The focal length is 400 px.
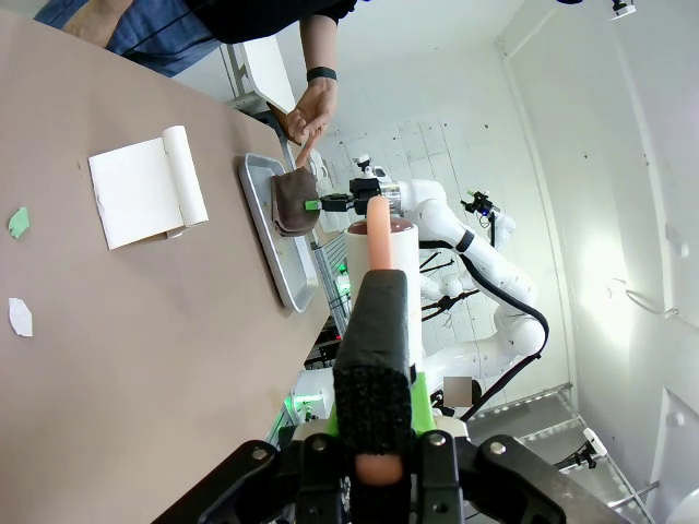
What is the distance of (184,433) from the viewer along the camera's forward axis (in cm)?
39.2

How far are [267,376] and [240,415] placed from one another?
12.9 cm

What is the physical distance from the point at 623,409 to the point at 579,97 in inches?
102.77

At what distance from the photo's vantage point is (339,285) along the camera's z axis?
2.204 m

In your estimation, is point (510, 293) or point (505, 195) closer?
point (510, 293)

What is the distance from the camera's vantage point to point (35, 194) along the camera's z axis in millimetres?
267

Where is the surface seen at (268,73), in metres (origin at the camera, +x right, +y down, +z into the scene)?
(-0.289, -0.694, 1.286)

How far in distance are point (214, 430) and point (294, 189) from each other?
629mm

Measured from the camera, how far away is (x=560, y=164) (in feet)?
9.776

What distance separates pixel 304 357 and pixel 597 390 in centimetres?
362.6

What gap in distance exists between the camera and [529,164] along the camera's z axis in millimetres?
3547

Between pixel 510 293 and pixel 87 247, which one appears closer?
pixel 87 247

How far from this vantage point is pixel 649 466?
7.606 feet

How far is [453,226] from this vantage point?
2.920 feet

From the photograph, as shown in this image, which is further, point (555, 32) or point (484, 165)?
point (484, 165)

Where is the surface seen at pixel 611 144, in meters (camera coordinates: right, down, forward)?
(1.742, -0.820, 2.156)

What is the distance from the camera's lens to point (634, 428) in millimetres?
2570
